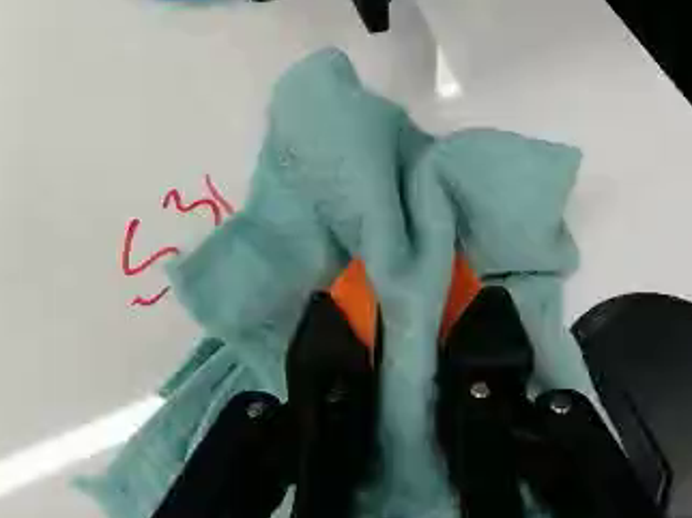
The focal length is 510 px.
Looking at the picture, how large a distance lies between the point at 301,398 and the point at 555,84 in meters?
0.20

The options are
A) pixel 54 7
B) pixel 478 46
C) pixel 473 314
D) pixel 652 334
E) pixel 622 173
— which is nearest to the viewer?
pixel 473 314

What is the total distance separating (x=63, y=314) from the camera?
0.763 ft

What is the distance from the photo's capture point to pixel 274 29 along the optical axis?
265 mm

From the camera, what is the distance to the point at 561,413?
0.12 metres

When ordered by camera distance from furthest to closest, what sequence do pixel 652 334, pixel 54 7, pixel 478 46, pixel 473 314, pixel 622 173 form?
pixel 54 7 > pixel 478 46 > pixel 622 173 > pixel 652 334 > pixel 473 314

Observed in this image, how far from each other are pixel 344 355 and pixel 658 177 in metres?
0.18

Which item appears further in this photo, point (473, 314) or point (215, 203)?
point (215, 203)

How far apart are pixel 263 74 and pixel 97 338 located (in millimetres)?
141

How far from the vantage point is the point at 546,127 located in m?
0.23

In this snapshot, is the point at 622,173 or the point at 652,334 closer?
the point at 652,334

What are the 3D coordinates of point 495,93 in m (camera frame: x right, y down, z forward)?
(0.074, -0.082, 0.241)

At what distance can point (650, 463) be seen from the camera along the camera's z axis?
189 mm

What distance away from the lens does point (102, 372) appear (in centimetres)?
22.4

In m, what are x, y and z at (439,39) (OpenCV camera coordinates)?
(0.049, -0.115, 0.253)

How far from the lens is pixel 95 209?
0.804 feet

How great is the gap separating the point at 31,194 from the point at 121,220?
0.151 ft

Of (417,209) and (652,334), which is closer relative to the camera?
(417,209)

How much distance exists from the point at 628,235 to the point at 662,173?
0.122ft

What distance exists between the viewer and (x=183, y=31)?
0.27 meters

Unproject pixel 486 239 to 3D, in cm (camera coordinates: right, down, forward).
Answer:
(4.7, -0.6, 16.6)

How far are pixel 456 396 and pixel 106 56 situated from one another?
0.25m

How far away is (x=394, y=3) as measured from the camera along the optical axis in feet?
0.86
